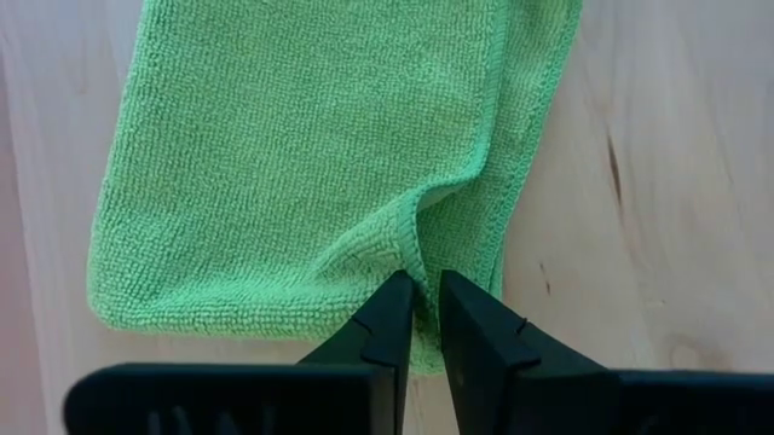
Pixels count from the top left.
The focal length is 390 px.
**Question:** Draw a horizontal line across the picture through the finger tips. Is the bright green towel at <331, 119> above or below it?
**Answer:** In the picture, the bright green towel at <331, 119> is above the finger tips.

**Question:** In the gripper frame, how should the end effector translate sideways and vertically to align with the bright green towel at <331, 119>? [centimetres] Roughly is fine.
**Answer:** Go 3 cm left and 4 cm up.

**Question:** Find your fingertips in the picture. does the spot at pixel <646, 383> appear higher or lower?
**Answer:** In the picture, the spot at pixel <646, 383> appears lower than the fingertips.

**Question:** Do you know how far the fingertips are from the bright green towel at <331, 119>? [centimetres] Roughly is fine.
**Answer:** The gap is 7 cm.

